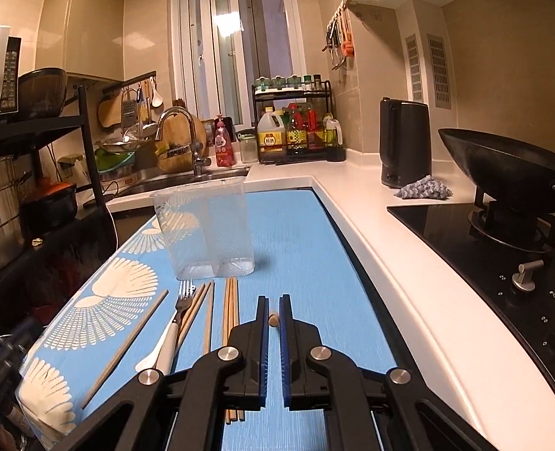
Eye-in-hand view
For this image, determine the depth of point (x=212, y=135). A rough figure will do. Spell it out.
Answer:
one hundred thirty-four centimetres
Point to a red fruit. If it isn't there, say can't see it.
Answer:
can't see it
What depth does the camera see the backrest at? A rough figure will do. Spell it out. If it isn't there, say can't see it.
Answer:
can't see it
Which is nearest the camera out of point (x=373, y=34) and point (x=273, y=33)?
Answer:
point (x=373, y=34)
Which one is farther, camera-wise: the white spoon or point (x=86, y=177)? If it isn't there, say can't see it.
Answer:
point (x=86, y=177)
